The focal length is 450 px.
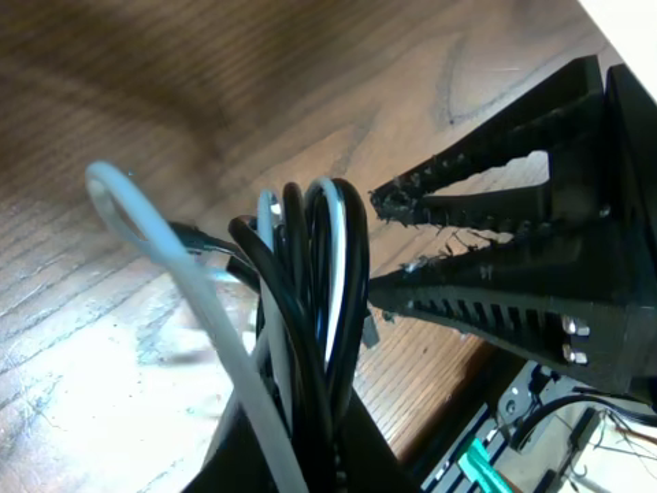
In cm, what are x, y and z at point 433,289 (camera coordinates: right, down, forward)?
(2.9, 1.2, 12.7)

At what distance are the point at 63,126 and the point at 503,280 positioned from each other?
163 mm

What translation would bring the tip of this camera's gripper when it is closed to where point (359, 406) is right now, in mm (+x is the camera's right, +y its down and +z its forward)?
(11, -6, -16)

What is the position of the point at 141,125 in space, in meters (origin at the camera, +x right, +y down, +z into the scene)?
(-0.078, -0.050, 0.181)

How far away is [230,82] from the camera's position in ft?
0.654

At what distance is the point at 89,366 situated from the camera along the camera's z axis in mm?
182

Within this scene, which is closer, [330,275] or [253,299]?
[330,275]

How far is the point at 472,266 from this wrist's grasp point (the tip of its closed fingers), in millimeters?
57

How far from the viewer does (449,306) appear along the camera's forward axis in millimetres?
142

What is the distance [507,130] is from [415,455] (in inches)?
9.59

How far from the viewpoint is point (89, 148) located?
0.170 meters

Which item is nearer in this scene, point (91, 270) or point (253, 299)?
point (91, 270)

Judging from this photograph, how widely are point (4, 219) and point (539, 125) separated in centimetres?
18.6

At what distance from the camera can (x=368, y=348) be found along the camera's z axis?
26.8 cm

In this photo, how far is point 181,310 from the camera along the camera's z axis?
0.662ft

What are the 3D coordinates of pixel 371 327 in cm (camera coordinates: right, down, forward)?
(2.4, 4.6, 25.4)

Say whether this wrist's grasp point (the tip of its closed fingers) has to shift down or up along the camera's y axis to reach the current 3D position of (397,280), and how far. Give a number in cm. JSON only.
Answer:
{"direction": "up", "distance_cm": 2.4}

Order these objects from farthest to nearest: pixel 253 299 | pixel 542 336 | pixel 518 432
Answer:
pixel 518 432 → pixel 253 299 → pixel 542 336

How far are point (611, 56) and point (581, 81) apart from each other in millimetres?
319

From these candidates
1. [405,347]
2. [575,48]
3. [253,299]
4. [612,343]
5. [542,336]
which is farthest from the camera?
[575,48]

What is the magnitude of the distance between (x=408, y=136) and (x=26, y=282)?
20.7cm

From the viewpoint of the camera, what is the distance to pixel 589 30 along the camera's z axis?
0.356m

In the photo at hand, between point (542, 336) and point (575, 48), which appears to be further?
point (575, 48)

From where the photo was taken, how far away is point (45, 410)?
17.5 centimetres

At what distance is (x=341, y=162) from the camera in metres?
0.241

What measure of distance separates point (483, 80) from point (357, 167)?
0.387 feet

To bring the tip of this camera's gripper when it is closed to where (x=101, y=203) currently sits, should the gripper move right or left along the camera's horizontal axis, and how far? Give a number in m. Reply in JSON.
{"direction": "left", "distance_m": 0.085}
